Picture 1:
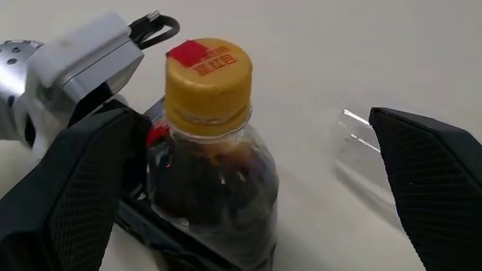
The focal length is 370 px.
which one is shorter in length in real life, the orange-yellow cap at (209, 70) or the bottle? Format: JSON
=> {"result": "orange-yellow cap"}
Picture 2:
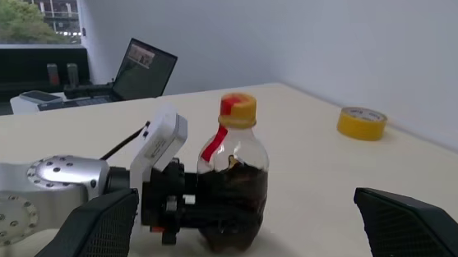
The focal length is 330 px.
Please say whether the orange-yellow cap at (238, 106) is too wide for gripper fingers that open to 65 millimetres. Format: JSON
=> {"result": false}
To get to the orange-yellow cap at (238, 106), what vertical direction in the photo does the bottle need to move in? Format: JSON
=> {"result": "up"}
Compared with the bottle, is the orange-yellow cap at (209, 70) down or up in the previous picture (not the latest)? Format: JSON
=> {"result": "up"}
